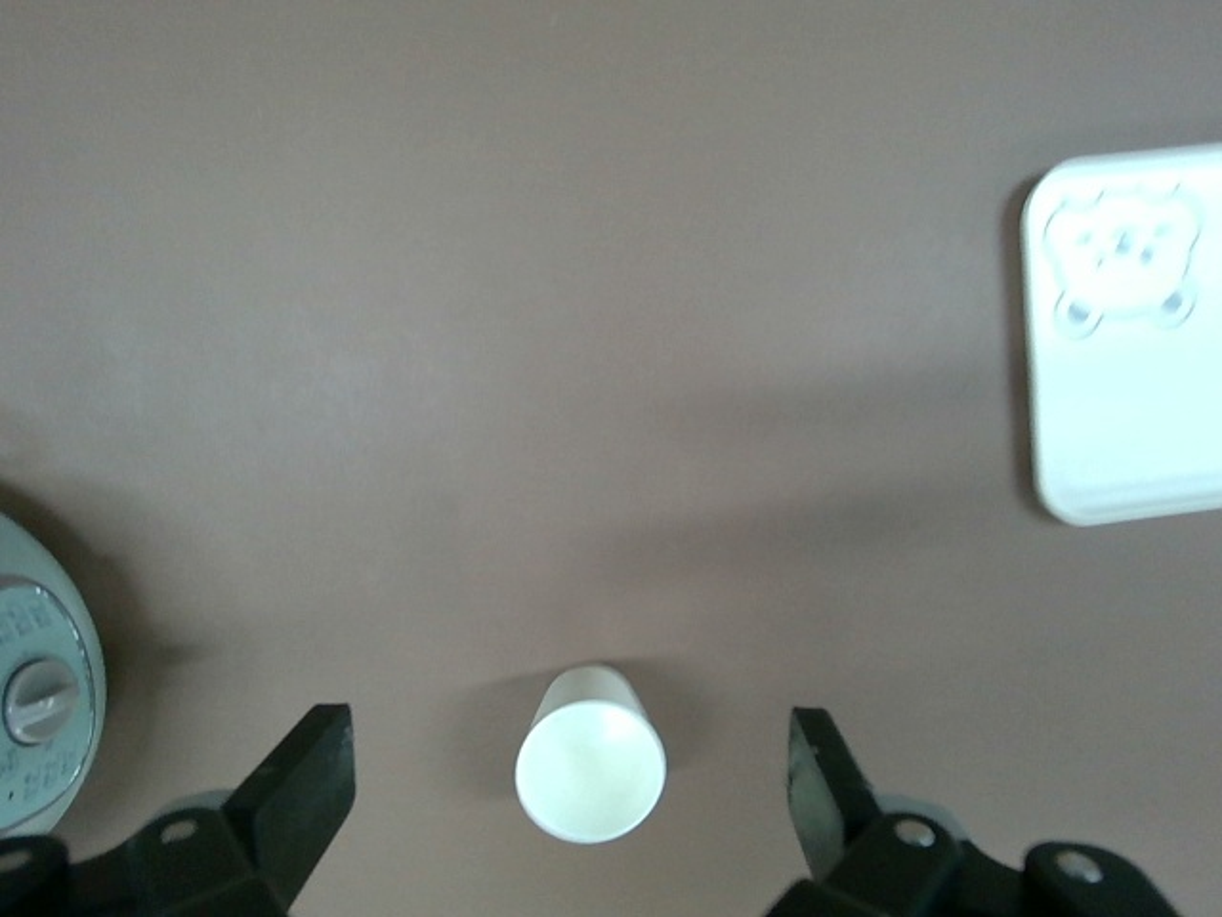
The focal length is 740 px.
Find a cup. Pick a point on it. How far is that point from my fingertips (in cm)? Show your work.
Where the fingertips would meet: at (570, 746), depth ≈ 16.4 cm
Cup: at (589, 751), depth ≈ 37.6 cm
Forward = object depth − fingertip depth = 37.6 − 16.4 = 21.2 cm
Right of the fingertips ≈ -0.4 cm
Down from the fingertips ≈ 8.3 cm
Total distance = √(forward² + right² + down²) = √(21.2² + (-0.4)² + 8.3²) = 22.8 cm
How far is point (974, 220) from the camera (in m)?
0.452
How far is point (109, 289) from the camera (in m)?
0.422
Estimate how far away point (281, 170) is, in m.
0.422
